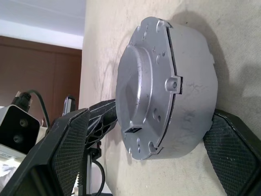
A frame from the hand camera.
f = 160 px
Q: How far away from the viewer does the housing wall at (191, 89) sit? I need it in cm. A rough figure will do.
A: Close to 8 cm.
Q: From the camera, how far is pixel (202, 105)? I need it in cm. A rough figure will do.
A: Around 8 cm.
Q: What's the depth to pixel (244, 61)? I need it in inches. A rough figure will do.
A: Maybe 3 in.
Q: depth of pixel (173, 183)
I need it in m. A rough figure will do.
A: Close to 0.12 m.
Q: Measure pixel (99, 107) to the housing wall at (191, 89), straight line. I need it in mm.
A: About 89 mm.
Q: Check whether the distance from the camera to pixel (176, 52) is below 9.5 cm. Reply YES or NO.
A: YES
